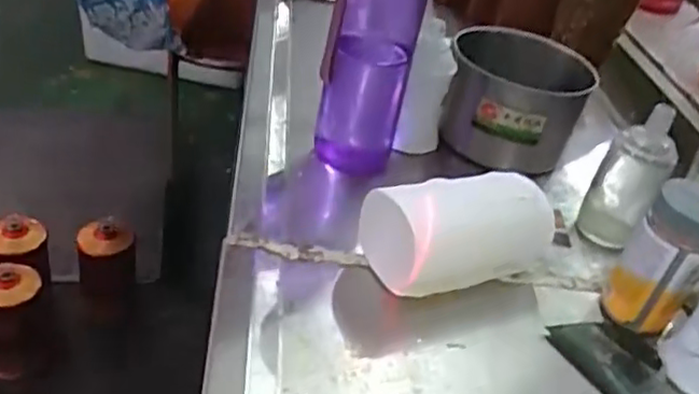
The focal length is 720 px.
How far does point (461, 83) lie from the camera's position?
0.678 metres

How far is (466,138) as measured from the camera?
2.210 ft

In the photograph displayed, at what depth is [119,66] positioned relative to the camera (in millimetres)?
2063

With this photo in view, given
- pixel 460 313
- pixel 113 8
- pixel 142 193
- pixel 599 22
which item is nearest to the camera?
pixel 460 313

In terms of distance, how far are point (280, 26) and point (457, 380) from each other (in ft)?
2.263

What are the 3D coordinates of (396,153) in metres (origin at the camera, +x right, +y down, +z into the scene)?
(0.044, -0.041, 0.666)

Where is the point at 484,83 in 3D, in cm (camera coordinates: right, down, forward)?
(12.6, -10.6, 67.1)

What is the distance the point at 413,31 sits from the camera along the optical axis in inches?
24.43

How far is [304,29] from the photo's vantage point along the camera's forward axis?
3.343 ft

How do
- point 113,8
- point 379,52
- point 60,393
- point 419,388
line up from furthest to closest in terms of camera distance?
point 113,8
point 60,393
point 379,52
point 419,388

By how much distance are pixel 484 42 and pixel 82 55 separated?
1613 mm

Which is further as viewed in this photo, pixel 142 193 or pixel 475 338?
pixel 142 193

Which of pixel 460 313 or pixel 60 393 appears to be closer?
pixel 460 313

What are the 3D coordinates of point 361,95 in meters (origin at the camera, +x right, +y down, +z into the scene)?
(0.010, -0.089, 0.627)

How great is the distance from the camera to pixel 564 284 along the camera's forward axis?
561mm

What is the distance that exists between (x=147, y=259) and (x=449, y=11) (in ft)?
2.287

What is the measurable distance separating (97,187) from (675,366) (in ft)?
4.226

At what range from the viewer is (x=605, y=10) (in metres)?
0.813

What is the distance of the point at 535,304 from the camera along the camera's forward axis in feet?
1.788

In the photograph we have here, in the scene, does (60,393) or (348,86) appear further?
(60,393)

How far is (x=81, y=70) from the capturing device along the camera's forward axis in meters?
2.129

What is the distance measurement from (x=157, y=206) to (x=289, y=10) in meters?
0.616

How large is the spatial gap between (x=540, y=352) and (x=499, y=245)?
85 millimetres
